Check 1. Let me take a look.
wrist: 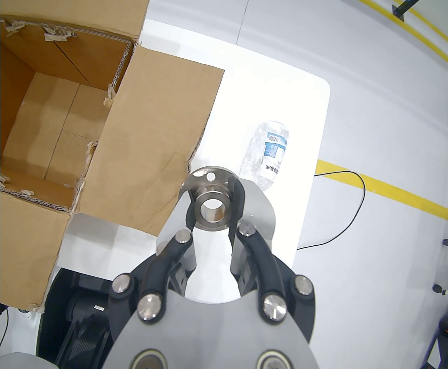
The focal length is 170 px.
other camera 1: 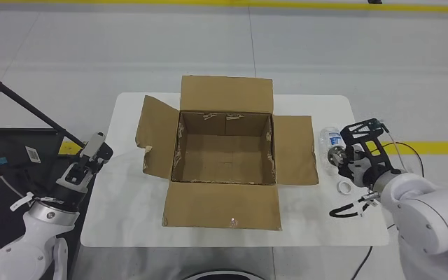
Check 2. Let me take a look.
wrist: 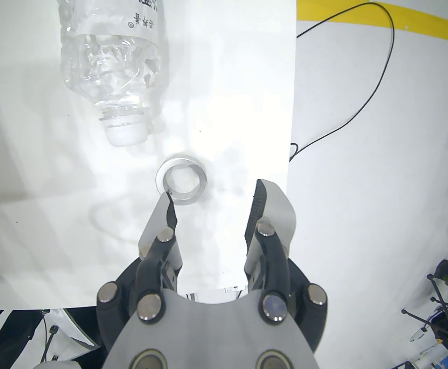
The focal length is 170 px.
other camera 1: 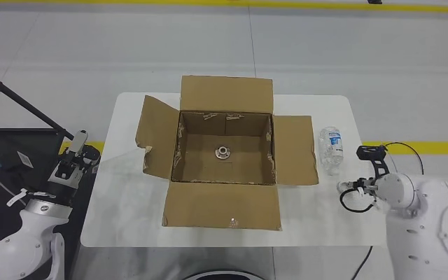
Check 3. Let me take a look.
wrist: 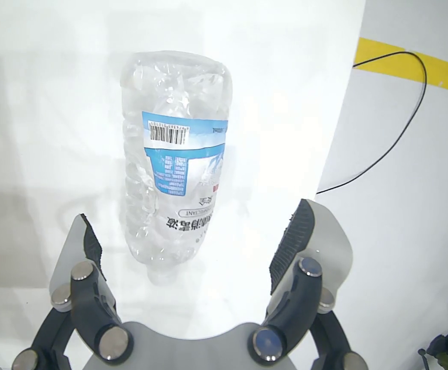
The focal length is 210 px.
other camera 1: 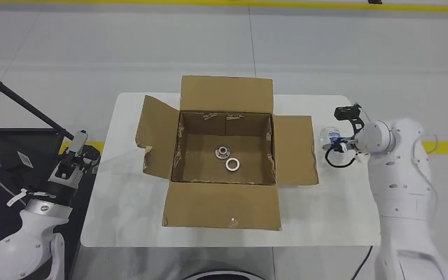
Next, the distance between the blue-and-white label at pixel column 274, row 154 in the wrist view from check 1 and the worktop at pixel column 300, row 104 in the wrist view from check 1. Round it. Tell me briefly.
About 0.20 meters.
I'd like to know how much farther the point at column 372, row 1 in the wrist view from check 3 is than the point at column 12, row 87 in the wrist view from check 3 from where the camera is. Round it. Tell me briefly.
By about 0.57 meters.
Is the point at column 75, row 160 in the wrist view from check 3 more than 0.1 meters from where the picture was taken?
Yes.
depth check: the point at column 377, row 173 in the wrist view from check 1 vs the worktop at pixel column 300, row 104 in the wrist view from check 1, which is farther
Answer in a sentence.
It's the point at column 377, row 173 in the wrist view from check 1.
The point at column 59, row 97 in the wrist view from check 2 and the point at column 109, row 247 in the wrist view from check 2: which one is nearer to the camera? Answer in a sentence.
It looks like the point at column 59, row 97 in the wrist view from check 2 is nearer.
